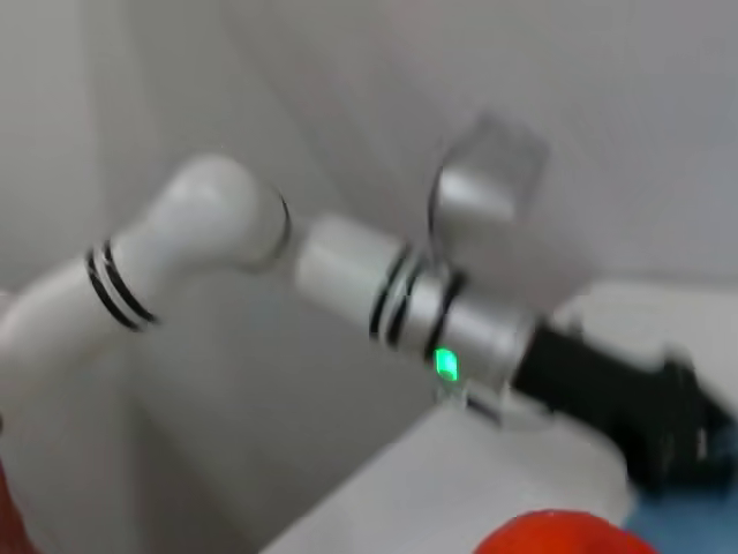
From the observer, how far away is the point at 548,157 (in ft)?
2.632
